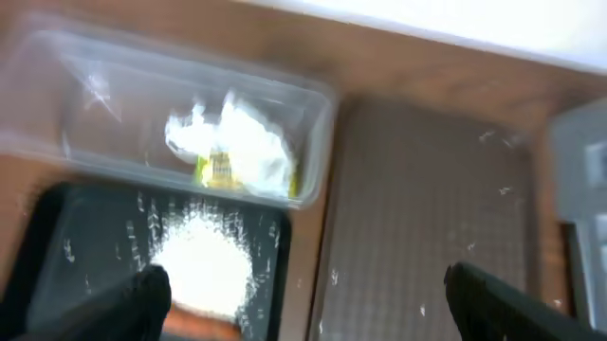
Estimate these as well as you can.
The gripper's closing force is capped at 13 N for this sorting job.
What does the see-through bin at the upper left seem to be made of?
clear plastic
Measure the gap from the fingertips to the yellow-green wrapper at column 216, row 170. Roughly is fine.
290 mm
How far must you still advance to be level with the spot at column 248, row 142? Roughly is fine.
274 mm
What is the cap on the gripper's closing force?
The closing force is capped at 13 N.
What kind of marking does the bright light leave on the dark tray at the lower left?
a white glare patch
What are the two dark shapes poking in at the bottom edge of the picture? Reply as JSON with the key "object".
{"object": "gripper fingers"}
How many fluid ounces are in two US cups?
16 fluid ounces
